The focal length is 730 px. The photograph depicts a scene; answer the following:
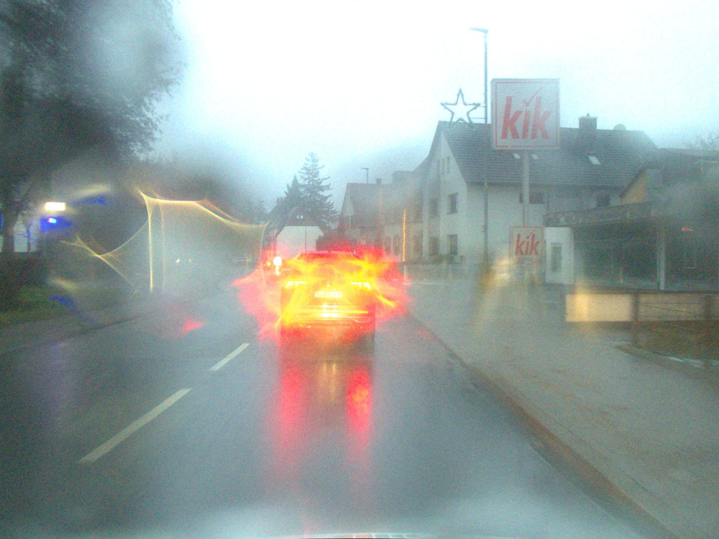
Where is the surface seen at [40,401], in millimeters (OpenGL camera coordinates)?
(-3328, -1313, -7546)

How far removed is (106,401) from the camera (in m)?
7.61

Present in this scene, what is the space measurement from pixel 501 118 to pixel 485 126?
1.12 metres

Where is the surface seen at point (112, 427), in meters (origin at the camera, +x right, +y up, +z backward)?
(-2.17, -1.33, -6.36)

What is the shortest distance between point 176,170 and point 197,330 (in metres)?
10.5

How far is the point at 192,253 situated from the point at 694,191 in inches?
1737

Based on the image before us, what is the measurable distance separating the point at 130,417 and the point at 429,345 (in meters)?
7.43

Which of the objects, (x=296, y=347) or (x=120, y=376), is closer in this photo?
(x=120, y=376)

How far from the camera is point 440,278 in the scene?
43.8m

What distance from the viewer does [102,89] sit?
13.1 metres

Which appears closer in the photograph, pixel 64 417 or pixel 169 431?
pixel 169 431

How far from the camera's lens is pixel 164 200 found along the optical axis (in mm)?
23654

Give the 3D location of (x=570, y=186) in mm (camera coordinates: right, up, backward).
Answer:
(14615, 5478, -50272)

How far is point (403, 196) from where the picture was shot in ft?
215

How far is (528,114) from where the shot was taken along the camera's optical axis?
21680mm

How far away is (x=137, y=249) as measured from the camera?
179 feet

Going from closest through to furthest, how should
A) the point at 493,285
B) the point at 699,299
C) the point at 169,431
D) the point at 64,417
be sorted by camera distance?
the point at 169,431 → the point at 64,417 → the point at 699,299 → the point at 493,285

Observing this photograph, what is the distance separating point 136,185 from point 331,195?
9932 mm

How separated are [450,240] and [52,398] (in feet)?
154

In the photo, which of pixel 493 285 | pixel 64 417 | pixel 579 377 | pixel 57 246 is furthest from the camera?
pixel 57 246

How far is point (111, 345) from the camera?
12.9 metres

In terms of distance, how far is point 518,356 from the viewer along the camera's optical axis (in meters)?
11.0

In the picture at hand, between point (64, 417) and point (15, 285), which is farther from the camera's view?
point (15, 285)
